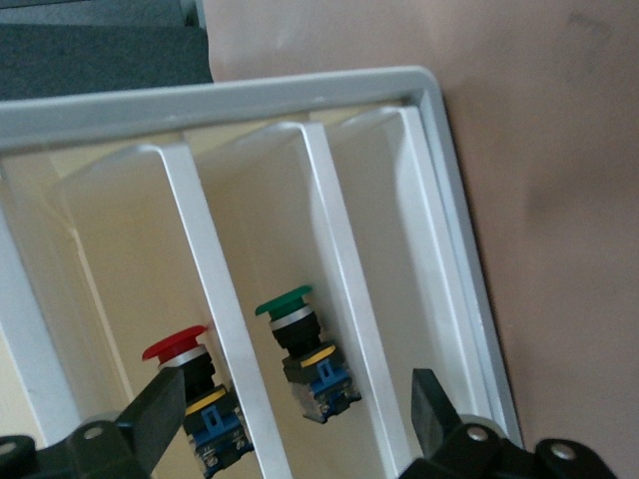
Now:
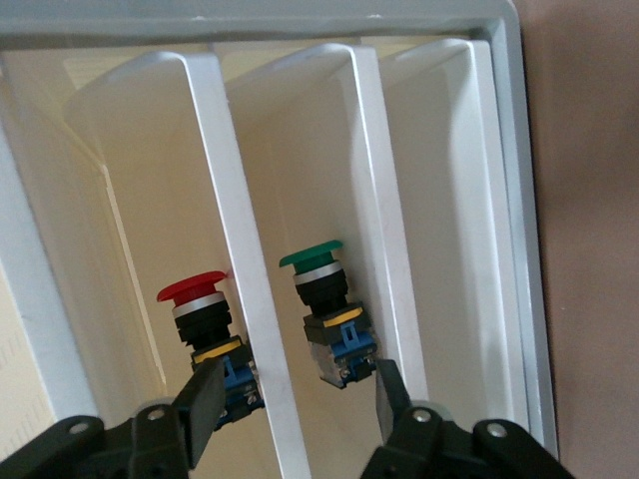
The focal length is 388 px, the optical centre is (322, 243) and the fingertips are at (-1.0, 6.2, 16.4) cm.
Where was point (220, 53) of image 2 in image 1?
[190, 139]
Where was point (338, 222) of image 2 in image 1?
[306, 268]
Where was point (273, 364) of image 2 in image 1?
[258, 407]
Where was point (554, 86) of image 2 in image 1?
[475, 139]
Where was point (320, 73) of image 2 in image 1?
[277, 142]
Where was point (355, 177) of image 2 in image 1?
[316, 229]
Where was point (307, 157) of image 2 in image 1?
[272, 212]
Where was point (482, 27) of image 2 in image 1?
[410, 96]
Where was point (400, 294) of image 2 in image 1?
[366, 331]
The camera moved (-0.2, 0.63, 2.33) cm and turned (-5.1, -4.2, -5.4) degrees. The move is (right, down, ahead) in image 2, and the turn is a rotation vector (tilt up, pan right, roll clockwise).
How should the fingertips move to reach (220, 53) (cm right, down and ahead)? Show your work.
In image 1: (190, 139)
Lens distortion: small
Corrected for the turn = (190, 139) rotated by (5.1, 4.2, 5.4) degrees = (230, 93)
Shift in y = 93 - 53 = 40 px
Pixels from centre = 93 - 243 = -150 px
Depth = (focal length * move down - pixels from centre * move ahead) / shift = (388 * 0.63 - (-150) * 2.33) / 40 = (244.44 - (-349.5)) / 40 = 593.94 / 40 = 14.8 cm
Right of the camera = (x - centre x) * depth / focal length = (220 - 322) * 14.8 / 388 = -3.9 cm
Down from the camera = (y - centre y) * depth / focal length = (53 - 243) * 14.8 / 388 = -7.2 cm
Offset = (right, down, depth) - fingertips = (-3.9, -7.2, 14.8) - (-1.0, 6.2, 16.4) = (-2.9, -13.4, -1.6) cm
Between the fingers? no
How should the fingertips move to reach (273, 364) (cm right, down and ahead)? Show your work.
In image 1: (258, 407)
Lens distortion: small
Corrected for the turn = (258, 407) rotated by (5.1, 4.2, 5.4) degrees = (276, 361)
Shift in x = 276 - 273 = 3 px, too small to triangulate
Depth by eye ≈ 15.1 cm
Right of the camera = (x - centre x) * depth / focal length = (273 - 322) * 15.1 / 388 = -1.9 cm
Down from the camera = (y - centre y) * depth / focal length = (364 - 243) * 15.1 / 388 = 4.7 cm
Offset = (right, down, depth) - fingertips = (-1.9, 4.7, 15.1) - (-1.0, 6.2, 16.4) = (-0.9, -1.5, -1.3) cm
Between the fingers? maybe
